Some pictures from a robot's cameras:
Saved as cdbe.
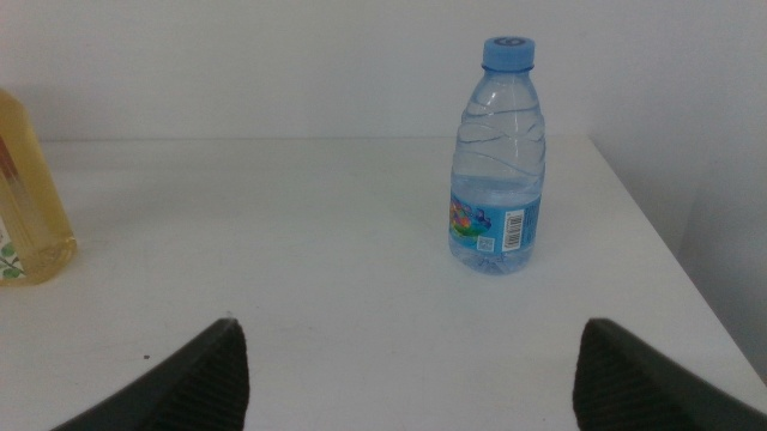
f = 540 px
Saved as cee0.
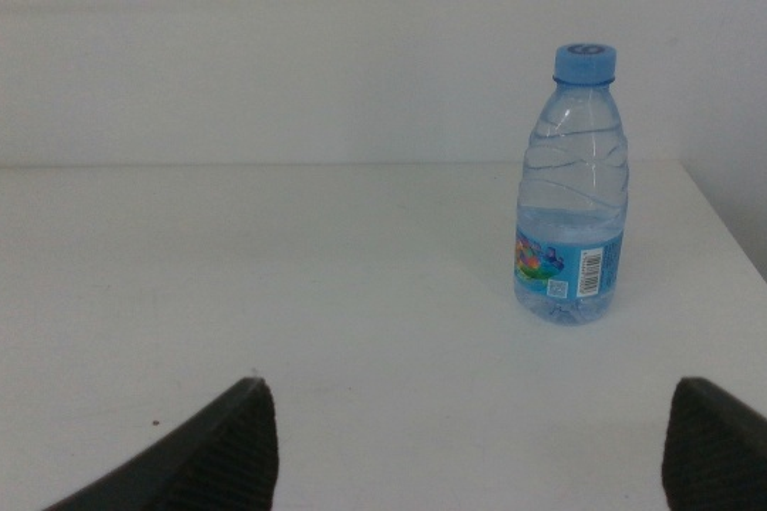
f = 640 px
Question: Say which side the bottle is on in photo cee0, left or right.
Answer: right

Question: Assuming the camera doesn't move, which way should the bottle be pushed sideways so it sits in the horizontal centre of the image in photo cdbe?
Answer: left

